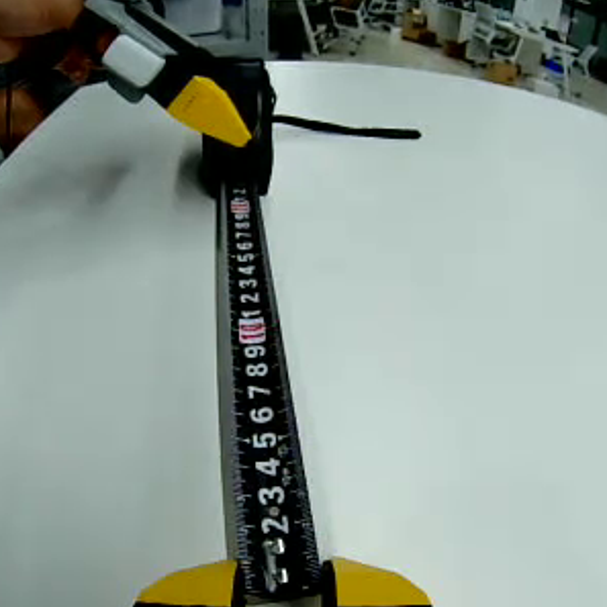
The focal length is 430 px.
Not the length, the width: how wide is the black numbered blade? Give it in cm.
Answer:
2.4 cm.
